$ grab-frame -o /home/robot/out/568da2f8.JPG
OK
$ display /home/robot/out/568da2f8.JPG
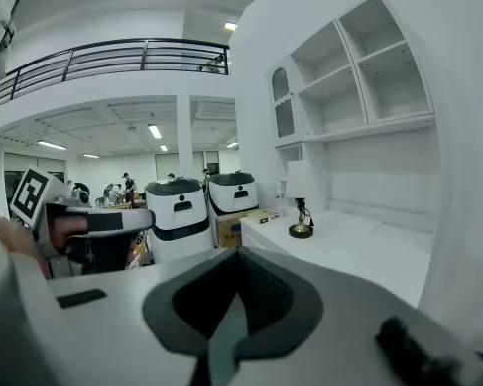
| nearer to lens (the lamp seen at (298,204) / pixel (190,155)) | The lamp seen at (298,204). |
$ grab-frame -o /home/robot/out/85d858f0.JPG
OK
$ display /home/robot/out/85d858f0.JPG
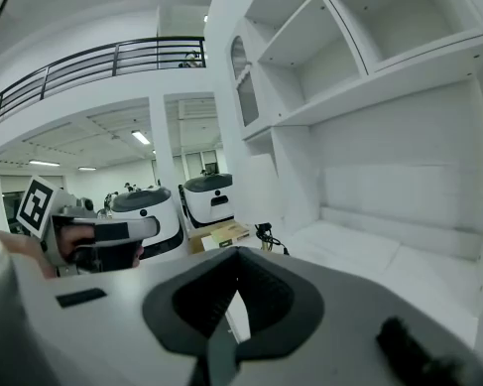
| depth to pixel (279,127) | 0.60 meters. |
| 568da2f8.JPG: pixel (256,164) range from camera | 1.95 meters. |
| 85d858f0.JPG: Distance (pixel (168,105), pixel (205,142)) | 1.70 meters. |
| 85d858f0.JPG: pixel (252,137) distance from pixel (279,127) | 0.20 meters. |
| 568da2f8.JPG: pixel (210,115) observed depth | 3.29 meters. |
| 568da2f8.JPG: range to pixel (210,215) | 1.67 meters. |
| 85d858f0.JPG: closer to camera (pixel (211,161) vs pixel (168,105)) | Pixel (168,105). |
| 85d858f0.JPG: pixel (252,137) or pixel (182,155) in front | Pixel (252,137). |
